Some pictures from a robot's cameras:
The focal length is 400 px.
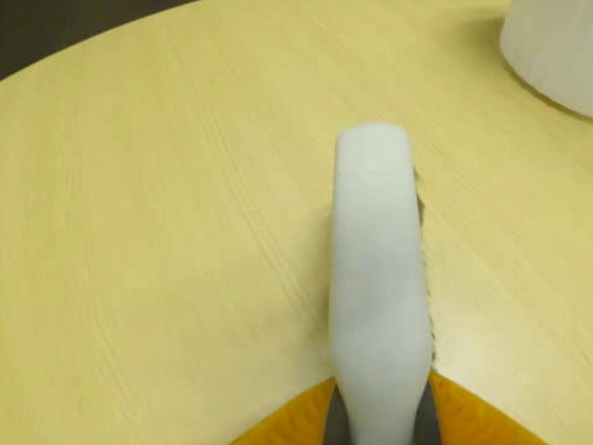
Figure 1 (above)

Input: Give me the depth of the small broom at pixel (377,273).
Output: Estimated at 0.130 metres.
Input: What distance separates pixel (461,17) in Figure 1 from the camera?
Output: It's about 0.430 metres away.
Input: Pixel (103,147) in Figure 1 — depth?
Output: It's 0.349 metres away.
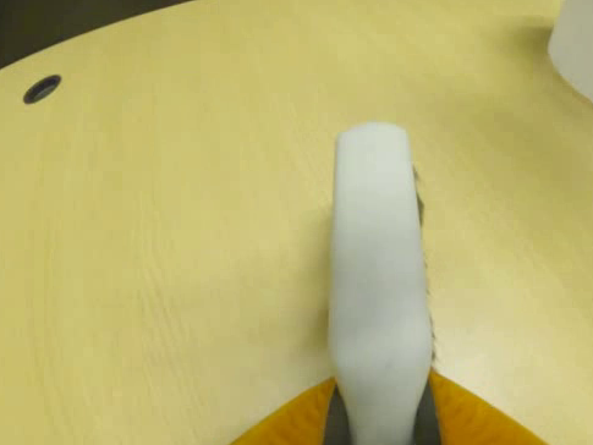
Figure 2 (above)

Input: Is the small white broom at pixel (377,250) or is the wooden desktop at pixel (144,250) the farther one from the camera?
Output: Probably the wooden desktop.
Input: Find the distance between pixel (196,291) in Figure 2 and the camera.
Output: Depth: 0.272 metres.
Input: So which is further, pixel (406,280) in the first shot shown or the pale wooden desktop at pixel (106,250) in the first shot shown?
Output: That would be the pale wooden desktop at pixel (106,250) in the first shot shown.
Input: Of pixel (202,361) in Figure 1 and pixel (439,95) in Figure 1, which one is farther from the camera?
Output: Pixel (439,95) in Figure 1 is further.
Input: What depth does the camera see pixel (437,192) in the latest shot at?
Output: Depth: 0.286 metres.
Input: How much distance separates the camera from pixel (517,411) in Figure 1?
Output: Roughly 0.183 metres.
